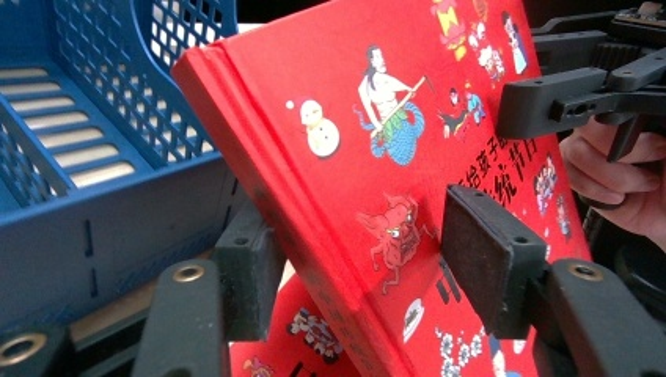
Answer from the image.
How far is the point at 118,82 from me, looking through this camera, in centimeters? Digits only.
28.3

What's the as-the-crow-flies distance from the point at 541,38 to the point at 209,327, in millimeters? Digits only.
216

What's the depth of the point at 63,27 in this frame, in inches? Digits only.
11.2

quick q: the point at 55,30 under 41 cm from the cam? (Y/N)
Y

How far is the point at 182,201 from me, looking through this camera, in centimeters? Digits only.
18.6

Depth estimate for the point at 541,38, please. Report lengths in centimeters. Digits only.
18.6

